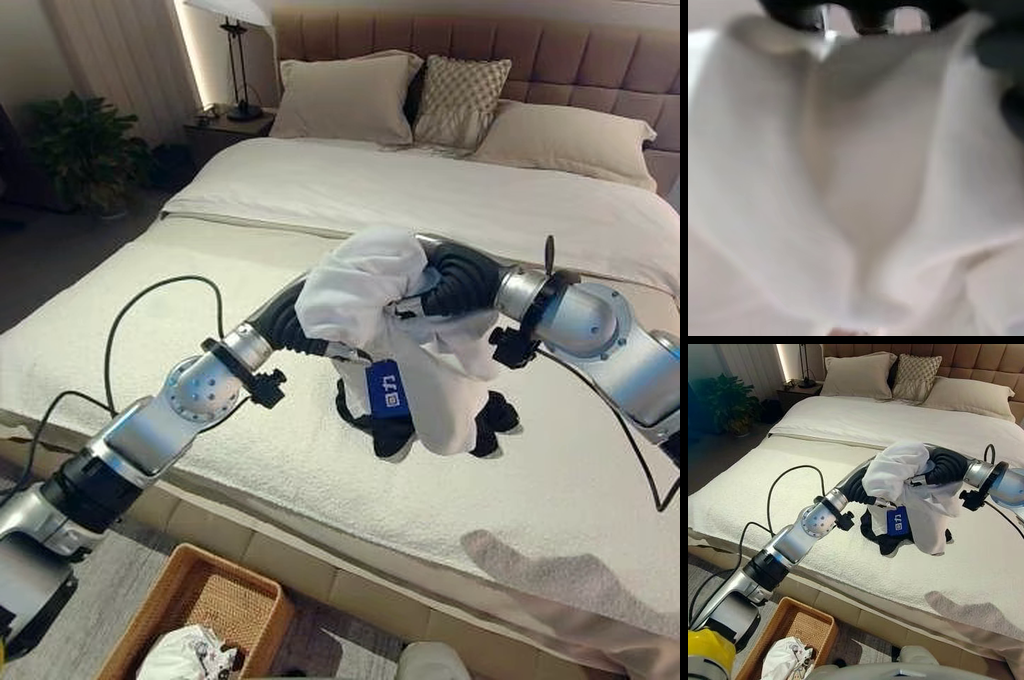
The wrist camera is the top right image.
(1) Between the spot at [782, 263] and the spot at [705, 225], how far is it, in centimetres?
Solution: 1.9 centimetres
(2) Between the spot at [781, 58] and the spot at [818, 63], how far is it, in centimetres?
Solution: 0.8 centimetres
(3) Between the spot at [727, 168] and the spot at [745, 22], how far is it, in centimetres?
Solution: 3.5 centimetres
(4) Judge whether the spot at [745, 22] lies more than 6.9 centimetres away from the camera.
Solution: yes
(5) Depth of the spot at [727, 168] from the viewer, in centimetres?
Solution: 9.8 centimetres
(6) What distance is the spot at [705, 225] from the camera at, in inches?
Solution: 3.3 inches
